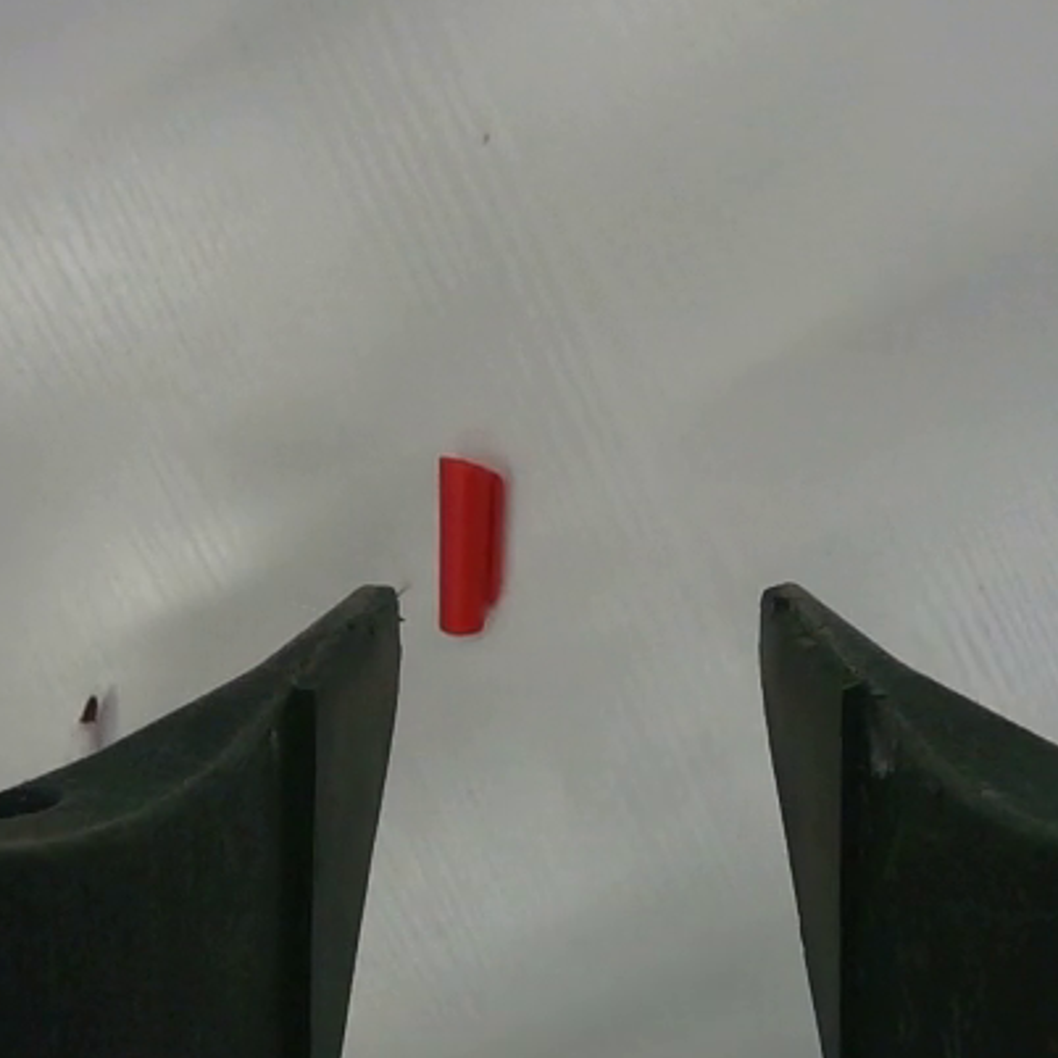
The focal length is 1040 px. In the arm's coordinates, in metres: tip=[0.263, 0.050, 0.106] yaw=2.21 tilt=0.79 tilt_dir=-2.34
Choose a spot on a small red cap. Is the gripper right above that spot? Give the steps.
Small red cap: pixel (472, 490)
Spot straight below the gripper: (646, 520)
Error right in the image ≈ -0.040 m
Error up in the image ≈ 0.007 m
Image right, in the arm's axes = (cos(yaw), sin(yaw)) = (cos(2.21), sin(2.21)) = (-0.597, 0.803)
Image up, in the arm's axes = (-sin(yaw), cos(yaw)) = (-0.803, -0.597)
Move = error right × image right + error up × image up = -0.040 × (-0.597, 0.803) + 0.007 × (-0.803, -0.597) = (0.018, -0.036) m
Target = tip + move = (0.263, 0.050) + (0.018, -0.036) = (0.281, 0.014) m
Length of the move = √(0.018² + (-0.036)²) = 0.040 m
Lined up (within 0.02 m)? 0.040 ≥ 0.02, so no
